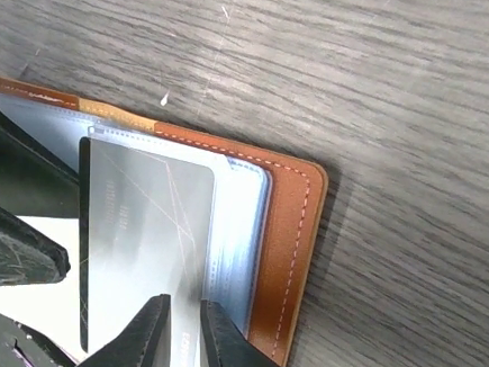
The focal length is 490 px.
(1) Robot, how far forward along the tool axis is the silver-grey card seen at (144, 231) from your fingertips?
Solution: About 2.2 centimetres, forward only.
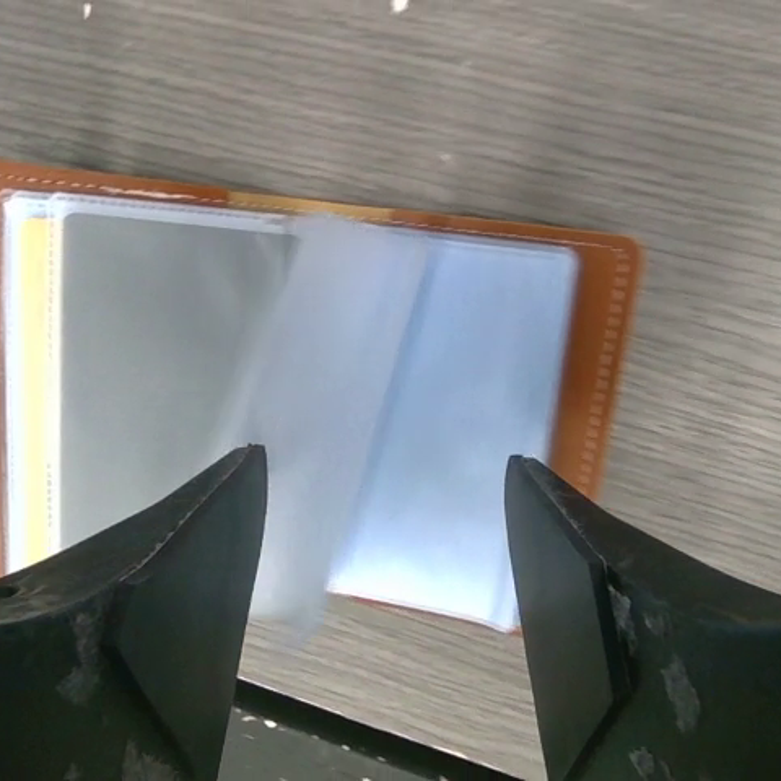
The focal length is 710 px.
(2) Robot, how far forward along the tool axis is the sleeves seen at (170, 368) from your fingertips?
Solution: About 2.8 centimetres, forward only.
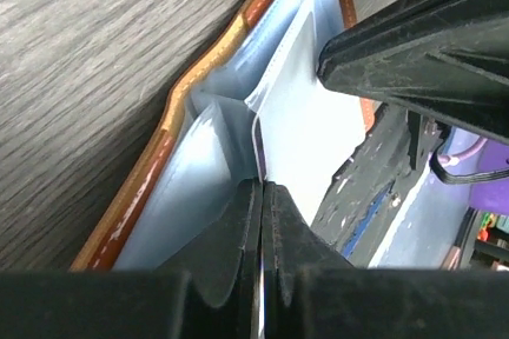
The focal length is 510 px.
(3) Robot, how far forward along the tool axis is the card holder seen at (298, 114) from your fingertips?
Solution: About 3.1 centimetres, forward only.
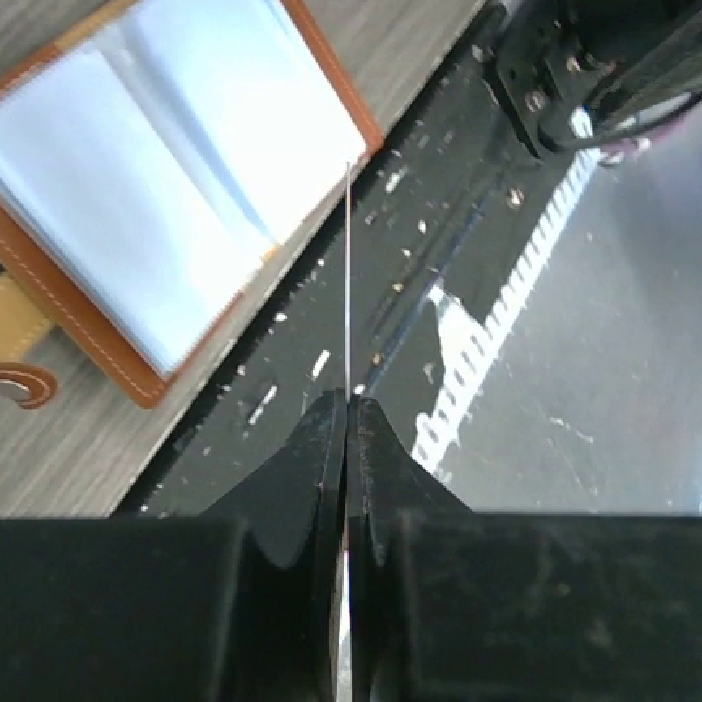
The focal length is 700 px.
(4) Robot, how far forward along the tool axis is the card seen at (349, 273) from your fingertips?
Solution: About 13.1 centimetres, forward only.
